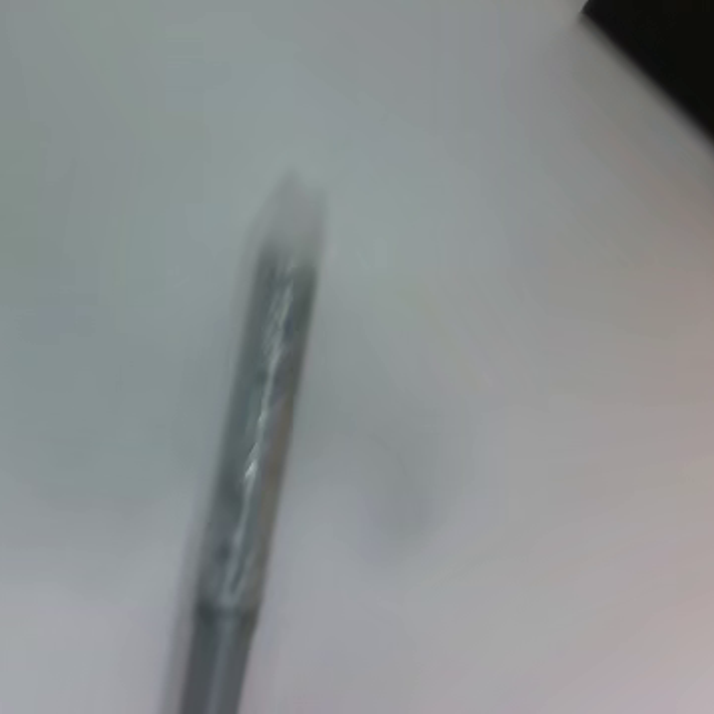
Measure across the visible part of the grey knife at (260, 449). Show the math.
True span: about 1.5 cm
Edge pixels: (220, 442), (287, 455)
Span in the image = sqrt((287 - 220)^2 + (455 - 442)^2) = 68 px
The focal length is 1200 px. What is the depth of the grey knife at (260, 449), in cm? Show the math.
Depth = focal length * true span / span in the image = 1200 * 1.5 / 68 = 26.5 cm
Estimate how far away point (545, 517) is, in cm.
26.6
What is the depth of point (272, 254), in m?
0.284
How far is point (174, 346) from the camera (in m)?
0.278
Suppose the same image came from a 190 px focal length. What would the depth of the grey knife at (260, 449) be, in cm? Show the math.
Depth = focal length * true span / span in the image = 190 * 1.5 / 68 = 4.2 cm
